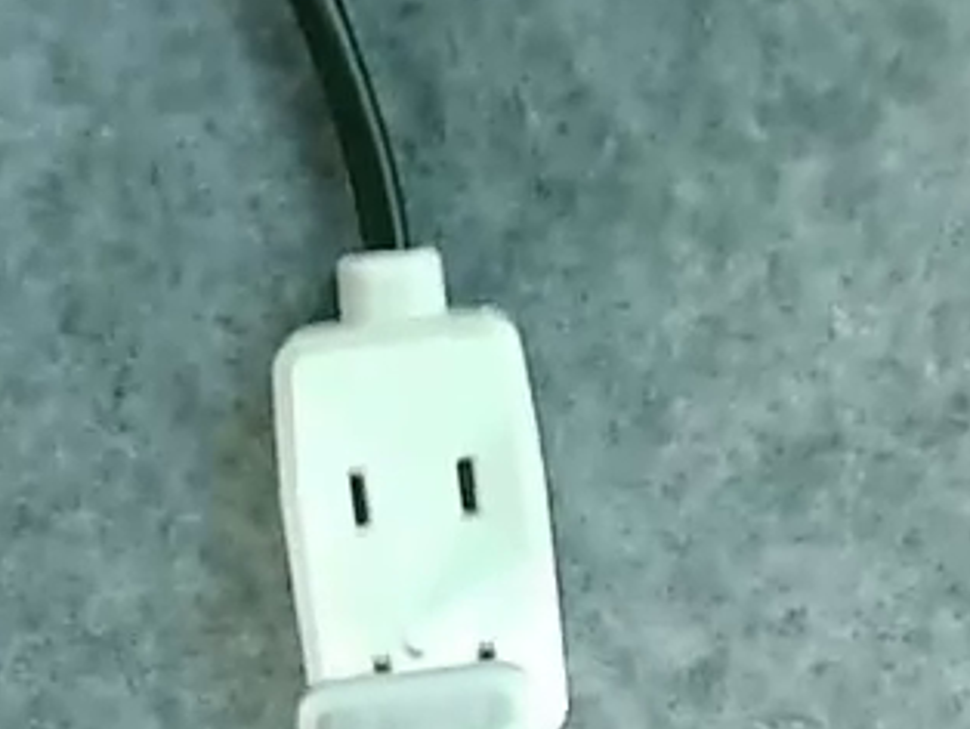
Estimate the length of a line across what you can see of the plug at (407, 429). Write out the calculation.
Actual span: about 4.7 cm
Edges: (389, 251), (432, 669)
Apparent span = sqrt((432 - 389)^2 + (669 - 251)^2) = 420 px
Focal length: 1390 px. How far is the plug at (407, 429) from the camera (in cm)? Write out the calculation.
Depth = focal length * actual span / apparent span = 1390 * 4.7 / 420 = 15.6 cm
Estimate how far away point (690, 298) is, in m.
0.167
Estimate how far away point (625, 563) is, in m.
0.174
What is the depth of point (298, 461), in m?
0.151
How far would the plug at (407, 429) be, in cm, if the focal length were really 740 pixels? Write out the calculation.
Depth = focal length * actual span / apparent span = 740 * 4.7 / 420 = 8.3 cm
